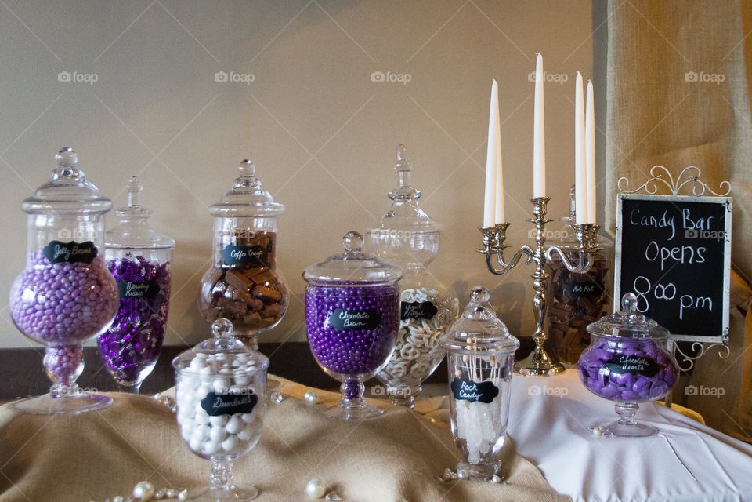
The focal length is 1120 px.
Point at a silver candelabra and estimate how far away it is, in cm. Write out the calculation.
Location: (540, 272)
Endpoints: (538, 374), (540, 197)
Apparent size = sqrt((540 - 538)^2 + (374 - 197)^2) = 177 px
Real size: about 30.5 cm
Distance from the camera = focal length * real size / apparent size = 1120 * 30.5 / 177 = 193.0 cm
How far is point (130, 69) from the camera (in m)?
2.024
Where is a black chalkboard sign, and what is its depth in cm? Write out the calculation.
Location: (677, 261)
Endpoints: (653, 195), (706, 341)
Apparent size = sqrt((706 - 653)^2 + (341 - 195)^2) = 155 px
Real size: about 27.8 cm
Distance from the camera = focal length * real size / apparent size = 1120 * 27.8 / 155 = 200.9 cm
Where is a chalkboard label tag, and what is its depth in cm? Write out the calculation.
Location: (229, 403)
Endpoints: (201, 405), (258, 401)
Apparent size = sqrt((258 - 201)^2 + (405 - 401)^2) = 57 px
Real size: about 7.7 cm
Distance from the camera = focal length * real size / apparent size = 1120 * 7.7 / 57 = 151.3 cm
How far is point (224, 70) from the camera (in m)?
2.064
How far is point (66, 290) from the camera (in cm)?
168.2
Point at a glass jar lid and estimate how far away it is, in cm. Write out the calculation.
Location: (352, 265)
Endpoints: (305, 268), (399, 269)
Apparent size = sqrt((399 - 305)^2 + (269 - 268)^2) = 94 px
Real size: about 14.6 cm
Distance from the camera = focal length * real size / apparent size = 1120 * 14.6 / 94 = 174.0 cm
